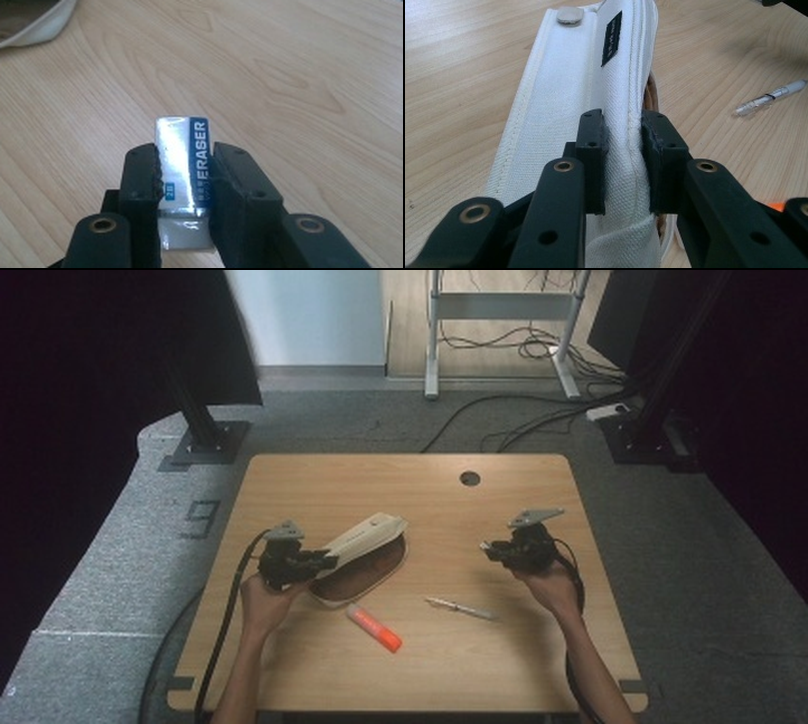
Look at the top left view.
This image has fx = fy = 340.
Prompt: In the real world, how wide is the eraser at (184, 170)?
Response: 12 millimeters.

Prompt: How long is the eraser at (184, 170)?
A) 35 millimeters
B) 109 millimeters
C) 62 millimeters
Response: A) 35 millimeters

